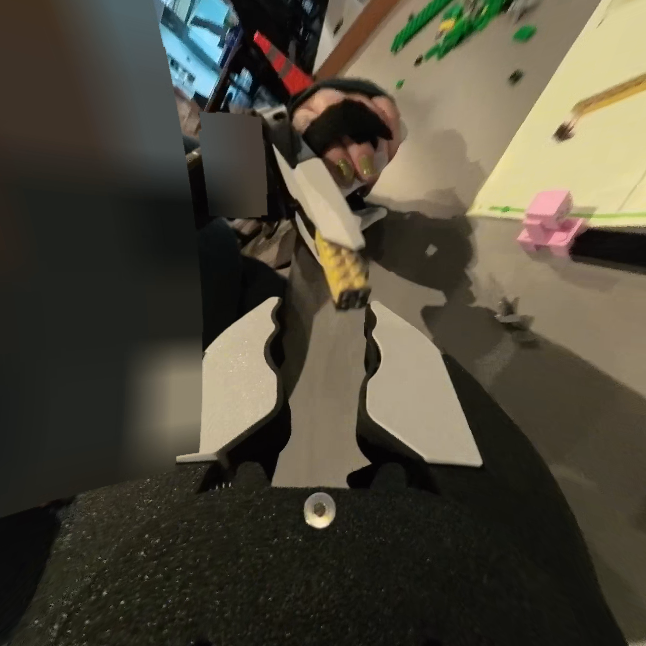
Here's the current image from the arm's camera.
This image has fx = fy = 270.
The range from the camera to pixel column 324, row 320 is 11.5 inches.
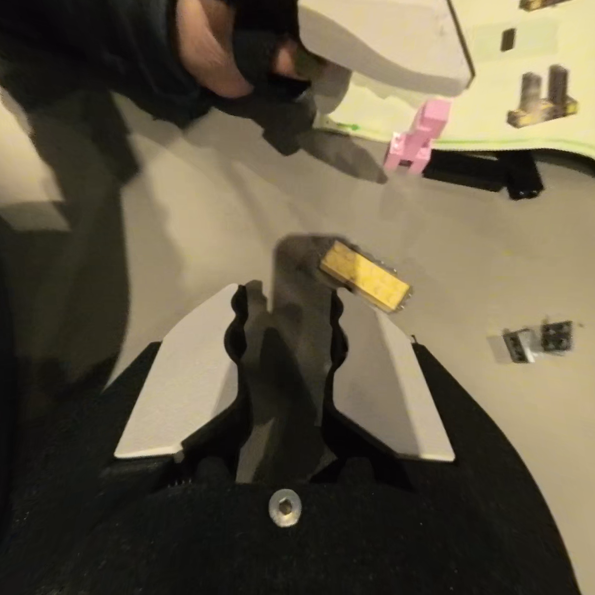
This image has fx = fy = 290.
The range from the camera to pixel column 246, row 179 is 7.5 inches.
